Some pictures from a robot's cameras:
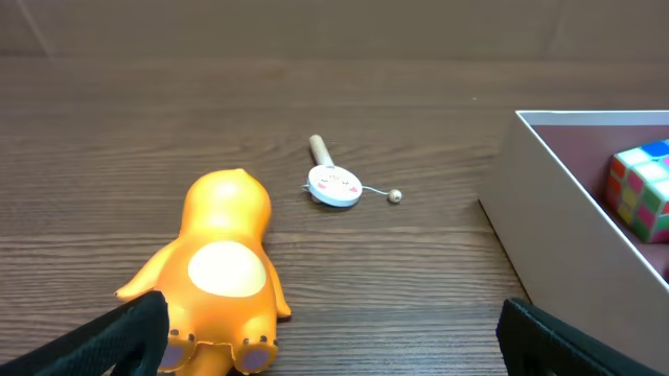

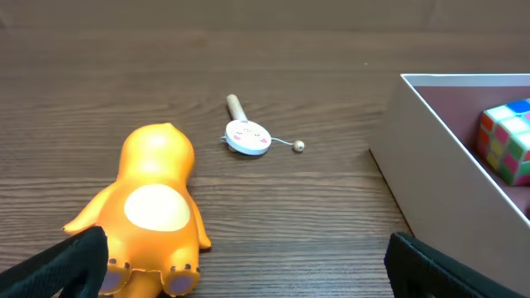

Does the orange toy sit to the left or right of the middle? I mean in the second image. left
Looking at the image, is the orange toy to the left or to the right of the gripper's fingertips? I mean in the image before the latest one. left
